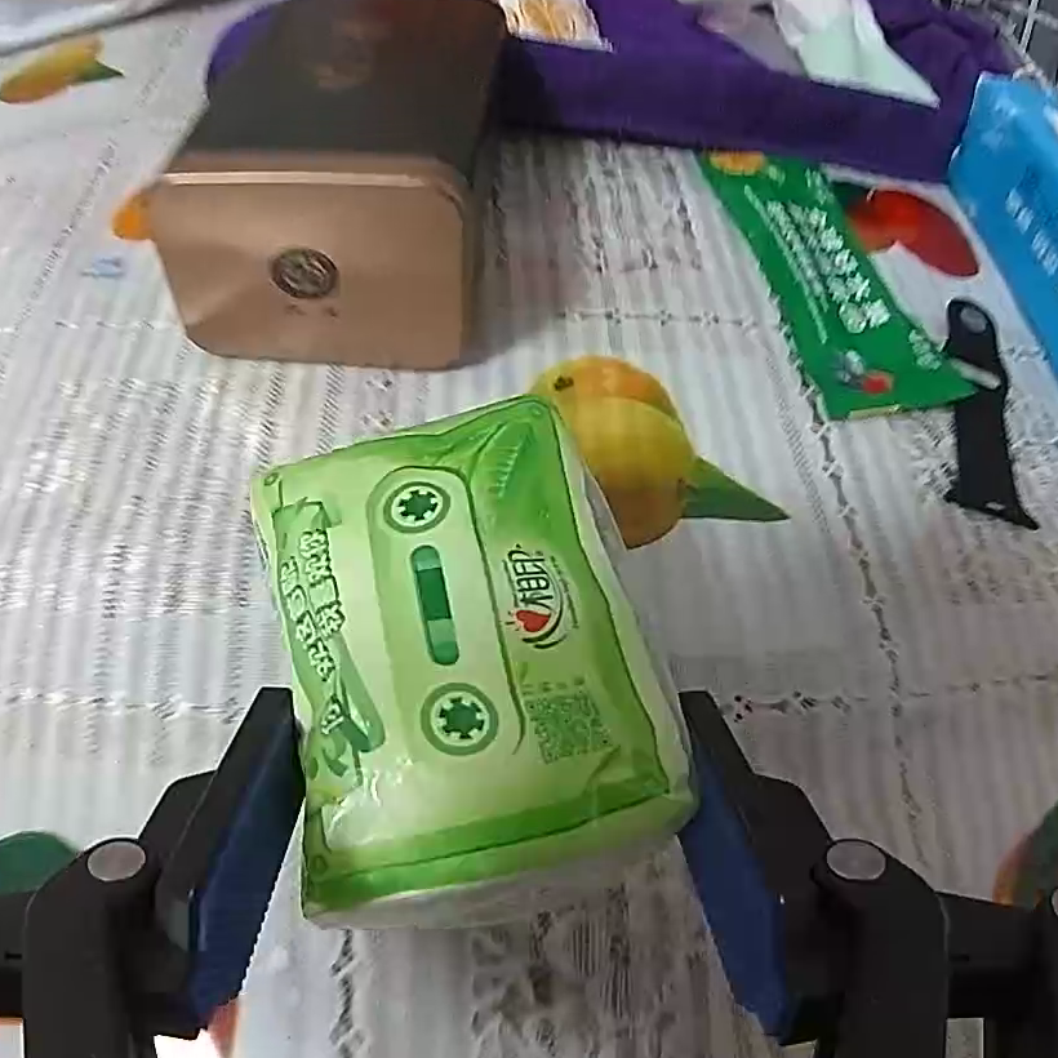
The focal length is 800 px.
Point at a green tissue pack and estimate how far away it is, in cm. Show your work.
Location: (471, 641)
Edges: (298, 718), (639, 620)
Apparent span = sqrt((639 - 298)**2 + (718 - 620)**2) = 355 px
Actual span ~ 4.9 cm
Depth = focal length * actual span / apparent span = 800 * 4.9 / 355 = 11.0 cm
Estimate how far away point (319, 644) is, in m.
0.11
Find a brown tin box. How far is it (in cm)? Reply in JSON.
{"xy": [329, 203], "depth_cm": 17.1}
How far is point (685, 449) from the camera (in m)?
0.20
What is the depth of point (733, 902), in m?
0.08
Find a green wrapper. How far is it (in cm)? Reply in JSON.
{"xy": [819, 280], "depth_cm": 24.0}
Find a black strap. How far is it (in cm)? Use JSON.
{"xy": [981, 409], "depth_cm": 21.7}
